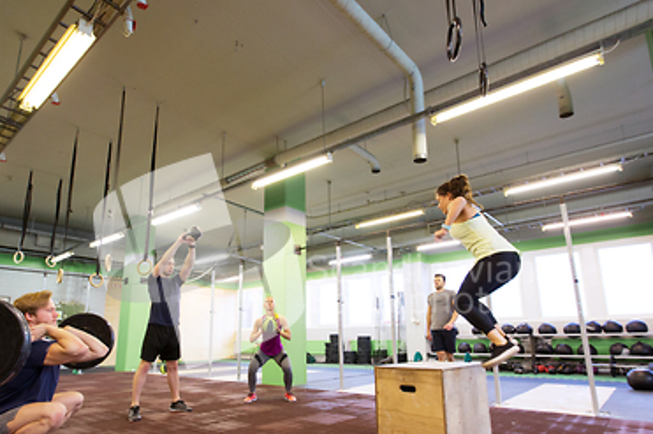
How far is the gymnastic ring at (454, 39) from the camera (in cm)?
224.3
